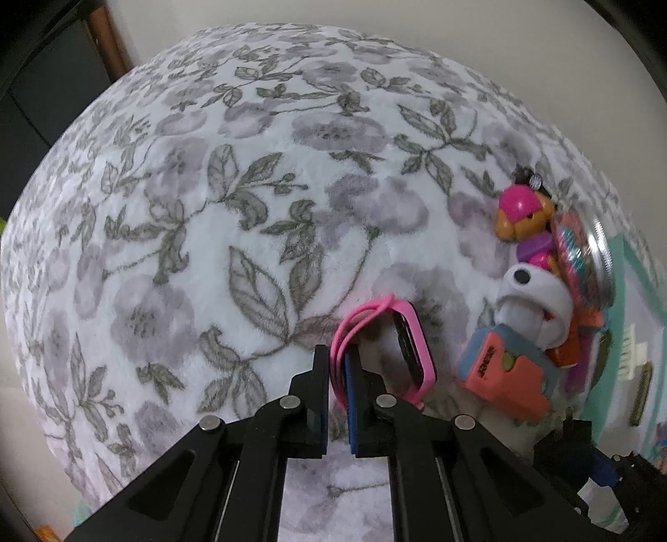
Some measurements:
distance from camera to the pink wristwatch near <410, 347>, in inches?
4.6 inches.
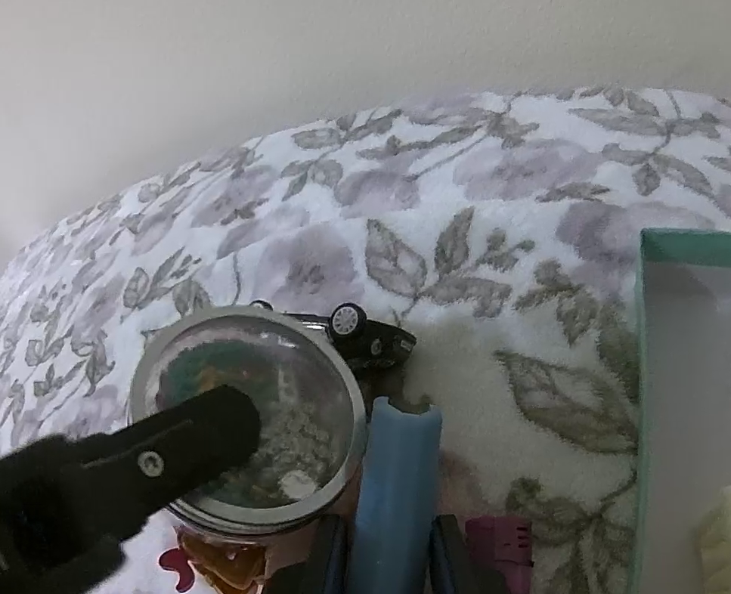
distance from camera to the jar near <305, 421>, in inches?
4.9 inches.
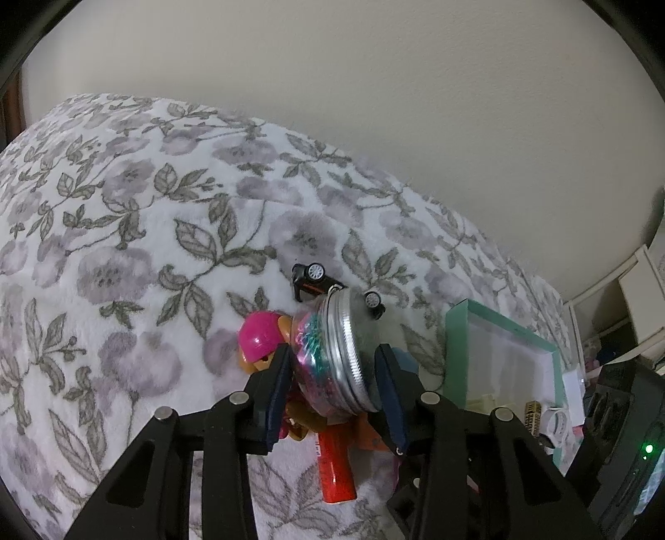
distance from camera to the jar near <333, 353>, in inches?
4.0 inches.
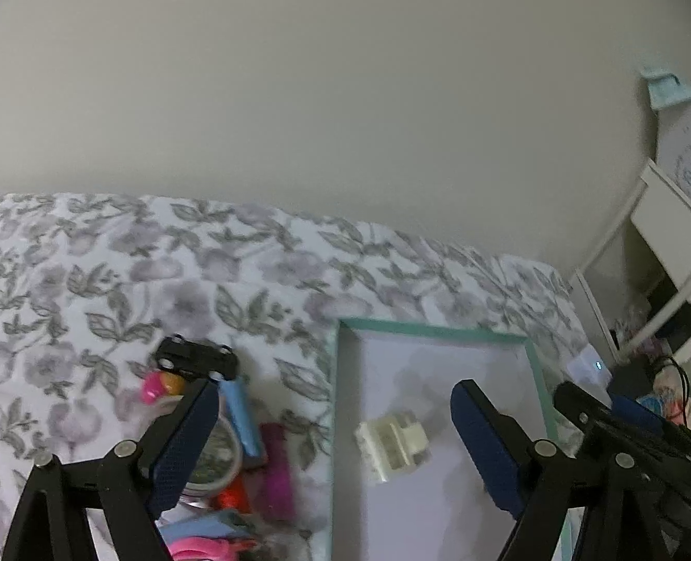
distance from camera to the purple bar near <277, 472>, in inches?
8.2 inches.
